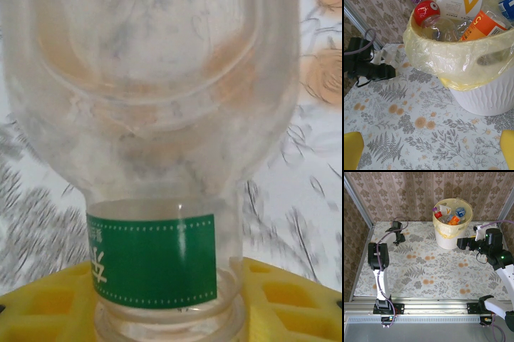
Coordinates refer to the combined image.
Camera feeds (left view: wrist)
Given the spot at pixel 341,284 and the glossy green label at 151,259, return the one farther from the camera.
The spot at pixel 341,284
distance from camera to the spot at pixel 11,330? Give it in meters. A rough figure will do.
0.06 m
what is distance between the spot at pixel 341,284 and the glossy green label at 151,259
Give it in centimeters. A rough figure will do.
10 cm
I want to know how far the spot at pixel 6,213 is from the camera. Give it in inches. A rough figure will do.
5 in
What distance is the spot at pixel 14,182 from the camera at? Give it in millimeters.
117 mm
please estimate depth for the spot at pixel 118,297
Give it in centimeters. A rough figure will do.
6 cm
